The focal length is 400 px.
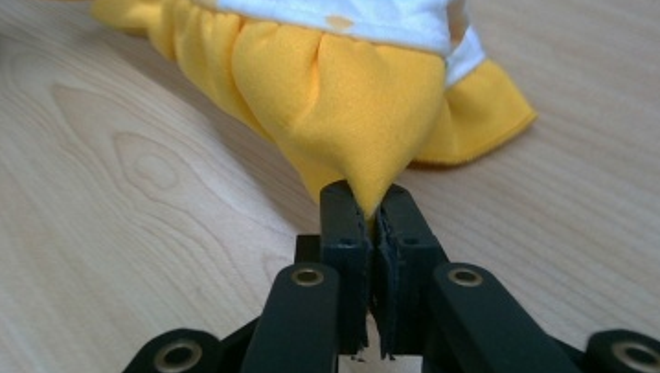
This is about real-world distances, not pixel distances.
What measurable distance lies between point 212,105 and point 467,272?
148 millimetres

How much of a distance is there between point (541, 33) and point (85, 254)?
0.22 m

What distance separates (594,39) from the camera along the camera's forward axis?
0.18 meters

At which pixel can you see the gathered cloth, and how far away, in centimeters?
[352, 96], 10.4 centimeters

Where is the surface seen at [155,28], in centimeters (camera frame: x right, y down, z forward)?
(-8.5, -7.7, 19.2)

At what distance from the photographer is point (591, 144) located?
0.512 feet

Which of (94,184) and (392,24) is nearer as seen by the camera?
(392,24)

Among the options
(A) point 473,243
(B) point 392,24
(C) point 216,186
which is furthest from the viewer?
(C) point 216,186

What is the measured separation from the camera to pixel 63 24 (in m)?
0.23

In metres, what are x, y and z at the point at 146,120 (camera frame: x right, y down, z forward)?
(-0.085, -0.031, 0.184)

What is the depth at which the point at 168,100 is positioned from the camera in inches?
7.47

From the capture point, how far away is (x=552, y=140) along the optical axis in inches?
6.24

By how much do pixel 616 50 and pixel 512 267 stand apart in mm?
120

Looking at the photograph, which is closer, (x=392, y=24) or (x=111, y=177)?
(x=392, y=24)

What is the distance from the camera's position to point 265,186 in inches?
6.28

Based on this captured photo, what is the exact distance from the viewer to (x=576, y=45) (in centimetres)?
18.4

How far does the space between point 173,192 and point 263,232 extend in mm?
44

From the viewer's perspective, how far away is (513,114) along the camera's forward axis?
15.8 cm
